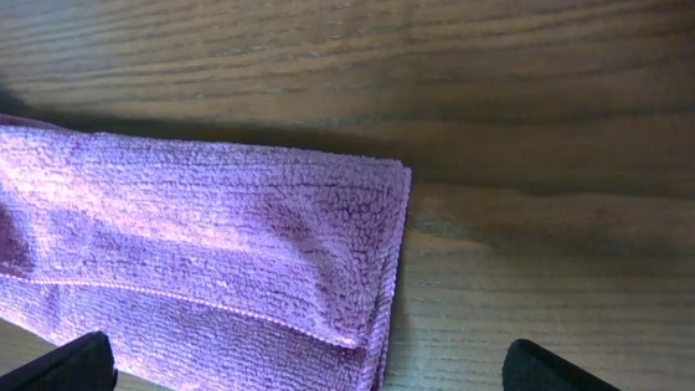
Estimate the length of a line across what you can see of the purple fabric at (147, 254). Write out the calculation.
True size: about 9.8 cm
Edges: (133, 372), (162, 141)
Size in the image = sqrt((162 - 133)^2 + (372 - 141)^2) = 233 px
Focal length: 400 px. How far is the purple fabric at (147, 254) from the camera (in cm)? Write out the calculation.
Depth = focal length * true size / size in the image = 400 * 9.8 / 233 = 16.8 cm
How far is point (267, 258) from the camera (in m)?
0.16
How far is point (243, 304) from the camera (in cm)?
15.7
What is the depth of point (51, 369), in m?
0.07
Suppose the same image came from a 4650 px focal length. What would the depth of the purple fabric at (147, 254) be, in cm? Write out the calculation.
Depth = focal length * true size / size in the image = 4650 * 9.8 / 233 = 195.6 cm
